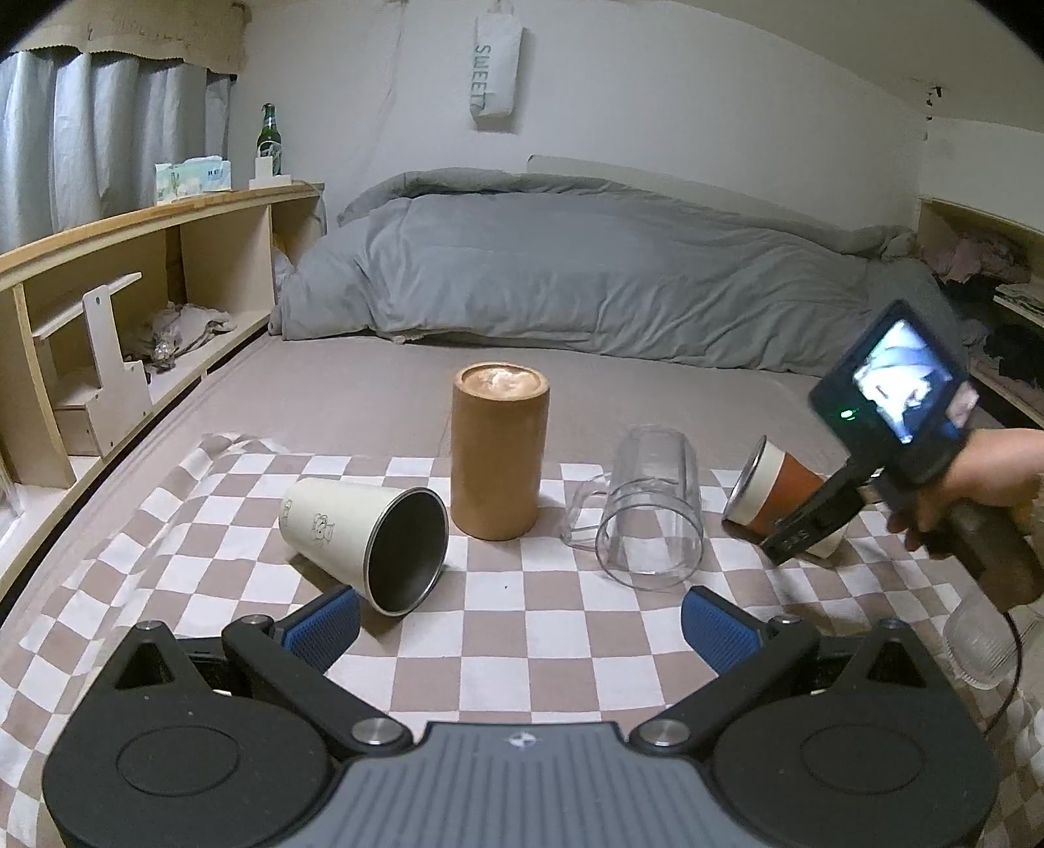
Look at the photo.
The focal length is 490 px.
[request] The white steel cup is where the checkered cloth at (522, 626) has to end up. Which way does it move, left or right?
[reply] left
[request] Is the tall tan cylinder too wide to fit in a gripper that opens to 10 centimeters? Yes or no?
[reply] no
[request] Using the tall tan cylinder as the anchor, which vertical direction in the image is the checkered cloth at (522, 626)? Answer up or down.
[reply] down
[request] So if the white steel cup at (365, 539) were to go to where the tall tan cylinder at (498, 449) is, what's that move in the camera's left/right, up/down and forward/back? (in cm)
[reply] right: 7.3 centimeters; up: 5.4 centimeters; forward: 7.2 centimeters
